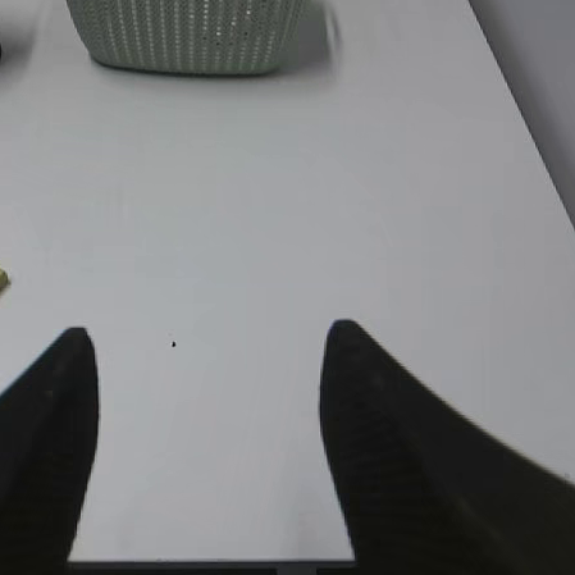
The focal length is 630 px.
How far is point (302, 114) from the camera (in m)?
0.496
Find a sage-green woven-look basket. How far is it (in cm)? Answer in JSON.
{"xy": [174, 17], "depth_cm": 46.5}
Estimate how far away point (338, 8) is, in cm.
58.8
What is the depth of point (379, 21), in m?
0.579
